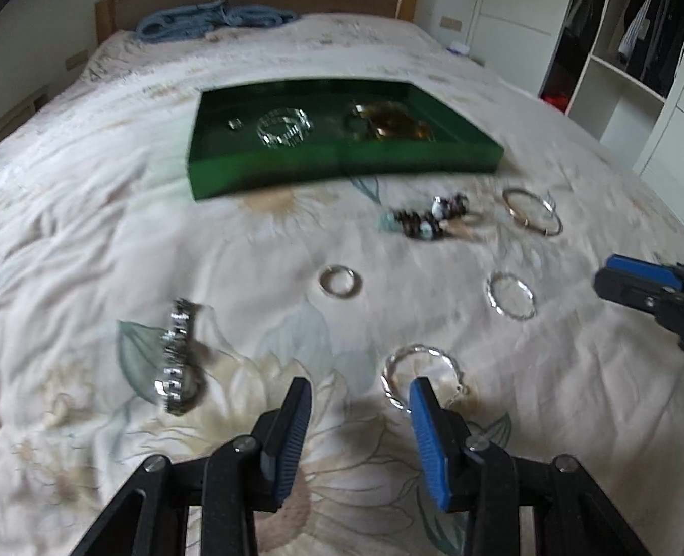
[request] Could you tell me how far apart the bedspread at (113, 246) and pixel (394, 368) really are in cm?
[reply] roughly 21.1cm
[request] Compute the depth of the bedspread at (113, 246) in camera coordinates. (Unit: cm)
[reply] roughly 18.4cm
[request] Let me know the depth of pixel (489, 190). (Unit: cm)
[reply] roughly 26.6cm
